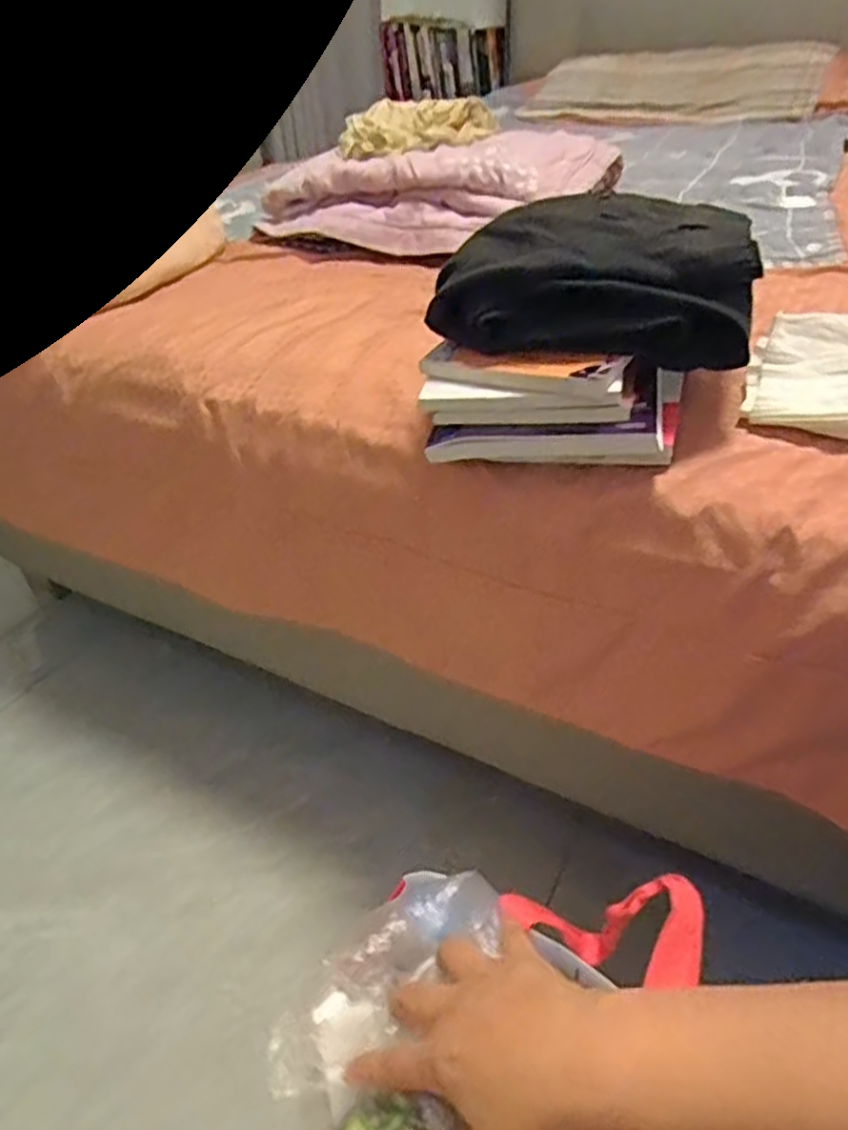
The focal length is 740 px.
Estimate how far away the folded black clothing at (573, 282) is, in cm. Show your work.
Edges: (435, 279), (752, 307)
Actual span ~ 23.8 cm
Span in the image = sqrt((752 - 435)**2 + (307 - 279)**2) = 318 px
Distance = focal length * actual span / span in the image = 740 * 23.8 / 318 = 55.4 cm
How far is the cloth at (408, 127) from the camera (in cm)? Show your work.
Edges: (338, 142), (496, 118)
Actual span ~ 23.2 cm
Span in the image = sqrt((496 - 338)**2 + (142 - 118)**2) = 160 px
Distance = focal length * actual span / span in the image = 740 * 23.2 / 160 = 107.3 cm
